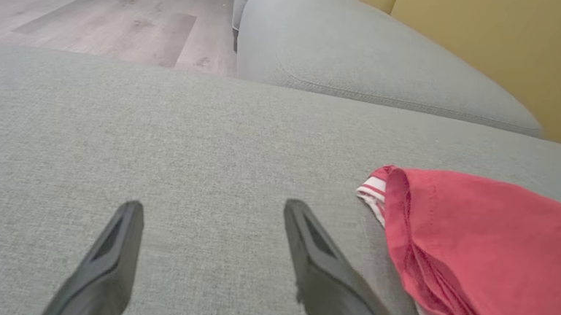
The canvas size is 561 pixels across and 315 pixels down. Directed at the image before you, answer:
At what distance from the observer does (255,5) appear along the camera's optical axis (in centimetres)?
131.4

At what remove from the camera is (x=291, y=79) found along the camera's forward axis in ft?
2.181

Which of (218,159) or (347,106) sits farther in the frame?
(347,106)

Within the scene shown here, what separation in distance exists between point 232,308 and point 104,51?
1537 millimetres

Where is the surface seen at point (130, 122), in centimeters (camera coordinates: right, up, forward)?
(-12.8, 3.1, 29.1)

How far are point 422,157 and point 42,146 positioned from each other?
331 mm

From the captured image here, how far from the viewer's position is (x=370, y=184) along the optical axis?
28.0cm

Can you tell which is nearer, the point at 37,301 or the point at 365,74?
the point at 37,301

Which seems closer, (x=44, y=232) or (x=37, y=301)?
(x=37, y=301)

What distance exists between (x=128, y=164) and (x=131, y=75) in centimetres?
18.5

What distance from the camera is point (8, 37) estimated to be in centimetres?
131.0

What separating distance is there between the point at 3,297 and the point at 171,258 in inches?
3.38

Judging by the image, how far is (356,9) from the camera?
1.263 meters

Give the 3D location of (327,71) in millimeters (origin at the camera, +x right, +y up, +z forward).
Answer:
(81, 153, 676)

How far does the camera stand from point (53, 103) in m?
0.289

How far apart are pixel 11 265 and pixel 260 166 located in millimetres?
180

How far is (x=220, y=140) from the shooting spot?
30.1 cm

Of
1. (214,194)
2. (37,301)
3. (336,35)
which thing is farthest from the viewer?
(336,35)

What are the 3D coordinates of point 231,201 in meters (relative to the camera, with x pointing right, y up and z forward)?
(-0.033, -0.030, 0.240)

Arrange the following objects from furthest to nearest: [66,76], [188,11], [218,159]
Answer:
[188,11] > [66,76] > [218,159]

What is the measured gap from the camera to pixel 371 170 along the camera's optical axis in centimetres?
31.6

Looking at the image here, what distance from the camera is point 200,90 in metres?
0.389

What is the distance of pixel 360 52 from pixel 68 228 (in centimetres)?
69.0
